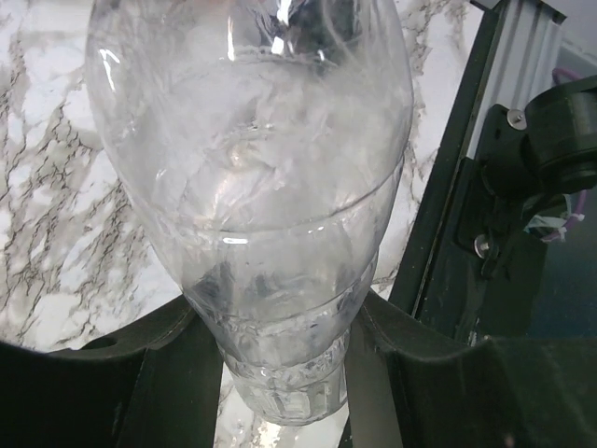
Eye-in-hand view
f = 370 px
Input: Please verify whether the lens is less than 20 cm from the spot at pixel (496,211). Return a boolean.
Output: False
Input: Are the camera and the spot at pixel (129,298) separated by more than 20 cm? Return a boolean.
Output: True
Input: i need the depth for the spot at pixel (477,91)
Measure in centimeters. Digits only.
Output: 46.1
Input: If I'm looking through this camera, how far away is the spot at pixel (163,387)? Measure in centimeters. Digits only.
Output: 7.2
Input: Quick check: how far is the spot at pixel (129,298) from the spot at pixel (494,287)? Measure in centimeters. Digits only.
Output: 36.2
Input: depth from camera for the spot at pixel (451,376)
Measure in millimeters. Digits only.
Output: 45
